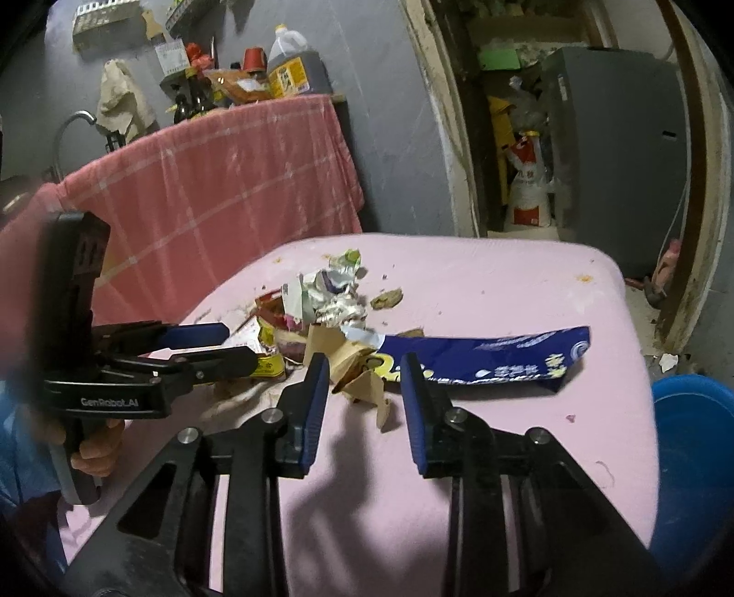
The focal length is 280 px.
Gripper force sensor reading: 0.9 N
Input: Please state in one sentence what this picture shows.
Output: The picture shows black gripper jaws in front of a pink-covered table strewn with crumpled wrappers and brown scraps, with a second hand-held gripper on the left.
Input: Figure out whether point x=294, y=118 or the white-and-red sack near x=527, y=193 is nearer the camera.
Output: point x=294, y=118
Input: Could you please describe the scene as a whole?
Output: A table with a pale pink cover holds a pile of crumpled packaging, brown scraps and a dark blue wrapper, with two black grippers nearby, one of them held by a person on the left. Behind it, a red checked cloth hangs below a cluttered surface with bottles and other household items, and a doorway opens onto a storage area with a large grey cabinet-like object. A blue container stands to the right of the table.
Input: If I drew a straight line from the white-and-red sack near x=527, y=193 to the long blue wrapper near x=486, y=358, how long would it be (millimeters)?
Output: 1456 millimeters
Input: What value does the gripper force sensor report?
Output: 0.9 N
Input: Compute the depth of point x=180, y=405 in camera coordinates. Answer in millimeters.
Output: 174 millimeters
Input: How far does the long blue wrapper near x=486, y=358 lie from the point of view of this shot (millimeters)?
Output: 133 millimeters
